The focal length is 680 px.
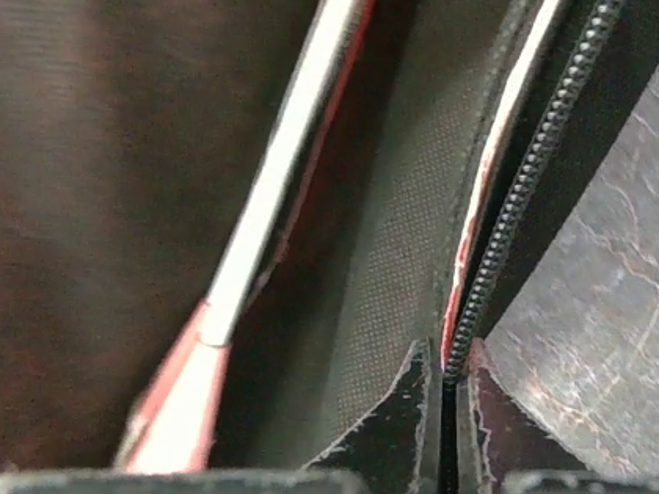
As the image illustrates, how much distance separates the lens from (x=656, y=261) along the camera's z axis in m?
0.220

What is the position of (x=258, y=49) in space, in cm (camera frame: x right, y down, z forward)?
(-1.9, -5.6, 20.1)

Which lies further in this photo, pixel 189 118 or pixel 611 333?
pixel 611 333

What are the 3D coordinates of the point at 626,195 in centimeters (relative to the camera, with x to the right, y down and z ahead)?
(10.3, -1.8, 22.3)

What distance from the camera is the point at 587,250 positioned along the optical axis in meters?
0.229

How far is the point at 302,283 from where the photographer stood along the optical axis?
0.207 metres

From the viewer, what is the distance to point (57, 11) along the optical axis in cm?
18.8

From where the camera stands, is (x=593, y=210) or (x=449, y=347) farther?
(x=593, y=210)

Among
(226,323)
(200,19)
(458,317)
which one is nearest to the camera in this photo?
(458,317)

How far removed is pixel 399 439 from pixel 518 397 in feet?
0.544

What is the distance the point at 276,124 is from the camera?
0.203 metres

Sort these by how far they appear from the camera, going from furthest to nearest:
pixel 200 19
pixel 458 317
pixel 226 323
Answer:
1. pixel 226 323
2. pixel 200 19
3. pixel 458 317

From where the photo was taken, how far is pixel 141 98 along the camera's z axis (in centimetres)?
20.0

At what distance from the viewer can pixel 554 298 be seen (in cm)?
23.4

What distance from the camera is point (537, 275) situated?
0.236m

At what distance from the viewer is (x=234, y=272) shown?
8.36 inches

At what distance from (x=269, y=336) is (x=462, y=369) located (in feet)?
0.345

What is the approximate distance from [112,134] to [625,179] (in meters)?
0.162

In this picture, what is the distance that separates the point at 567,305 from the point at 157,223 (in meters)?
0.138

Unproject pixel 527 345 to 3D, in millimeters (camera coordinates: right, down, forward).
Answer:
(72, 36, 237)

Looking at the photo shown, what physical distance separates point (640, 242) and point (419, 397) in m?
0.153

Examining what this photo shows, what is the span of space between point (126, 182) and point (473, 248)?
0.410ft

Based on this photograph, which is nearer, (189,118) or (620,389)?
(189,118)
